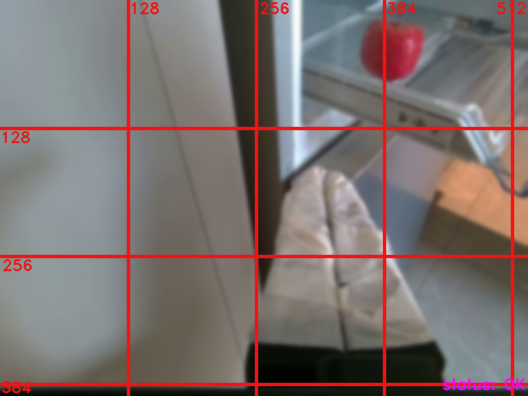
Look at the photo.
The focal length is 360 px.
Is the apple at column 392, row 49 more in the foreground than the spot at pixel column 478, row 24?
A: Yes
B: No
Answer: A: Yes
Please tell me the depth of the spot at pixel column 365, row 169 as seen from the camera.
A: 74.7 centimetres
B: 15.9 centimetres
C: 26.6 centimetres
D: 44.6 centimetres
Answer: D: 44.6 centimetres
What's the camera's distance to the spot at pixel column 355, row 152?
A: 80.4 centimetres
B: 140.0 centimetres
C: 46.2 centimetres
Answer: C: 46.2 centimetres
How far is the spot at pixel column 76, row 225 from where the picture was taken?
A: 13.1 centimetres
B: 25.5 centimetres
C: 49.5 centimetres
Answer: B: 25.5 centimetres
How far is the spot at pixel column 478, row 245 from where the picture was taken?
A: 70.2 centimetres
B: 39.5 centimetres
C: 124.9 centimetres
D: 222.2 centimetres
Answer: C: 124.9 centimetres
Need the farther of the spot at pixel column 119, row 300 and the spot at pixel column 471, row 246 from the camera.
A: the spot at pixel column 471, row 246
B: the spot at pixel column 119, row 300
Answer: A: the spot at pixel column 471, row 246
